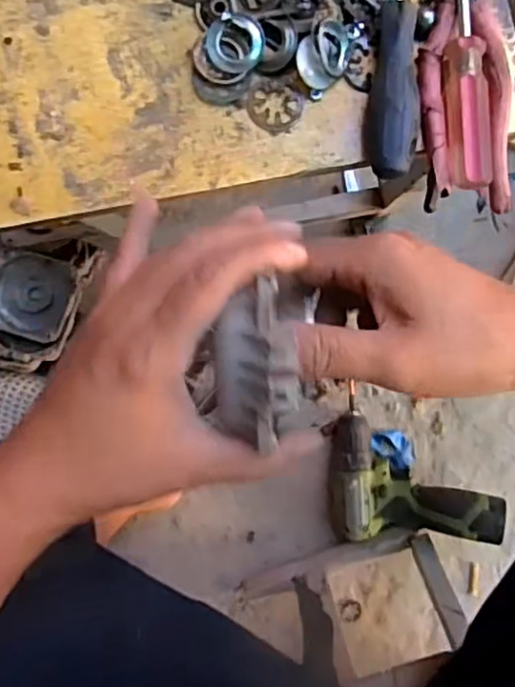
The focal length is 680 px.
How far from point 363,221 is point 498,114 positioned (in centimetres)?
44.4

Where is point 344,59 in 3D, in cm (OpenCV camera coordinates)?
(5.0, -16.6, 37.6)

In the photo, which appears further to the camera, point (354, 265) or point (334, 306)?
point (334, 306)

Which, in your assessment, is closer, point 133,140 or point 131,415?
point 131,415

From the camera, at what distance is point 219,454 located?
304mm

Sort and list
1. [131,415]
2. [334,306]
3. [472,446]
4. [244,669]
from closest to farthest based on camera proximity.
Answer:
[131,415] → [334,306] → [244,669] → [472,446]

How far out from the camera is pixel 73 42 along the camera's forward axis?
38.0 centimetres

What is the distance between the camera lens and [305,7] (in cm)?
35.8

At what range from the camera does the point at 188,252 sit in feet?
0.949

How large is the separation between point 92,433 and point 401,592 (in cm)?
66.9

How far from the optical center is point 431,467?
0.836m

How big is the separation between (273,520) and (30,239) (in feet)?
1.408

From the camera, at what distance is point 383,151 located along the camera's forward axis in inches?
14.06

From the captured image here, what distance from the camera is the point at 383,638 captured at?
83.6 cm

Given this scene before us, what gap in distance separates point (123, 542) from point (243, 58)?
2.126 ft

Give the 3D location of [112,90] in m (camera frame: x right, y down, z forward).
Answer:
(-0.083, -0.144, 0.382)

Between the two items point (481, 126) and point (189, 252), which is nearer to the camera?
point (189, 252)

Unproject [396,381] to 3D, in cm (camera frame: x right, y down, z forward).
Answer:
(5.7, 1.5, 27.7)

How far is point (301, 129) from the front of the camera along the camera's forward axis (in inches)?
14.97

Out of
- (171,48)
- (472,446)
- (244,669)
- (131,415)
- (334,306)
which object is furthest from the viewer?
(472,446)

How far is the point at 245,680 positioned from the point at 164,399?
288 mm

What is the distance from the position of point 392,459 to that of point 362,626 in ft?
0.632

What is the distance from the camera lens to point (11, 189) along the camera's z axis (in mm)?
384
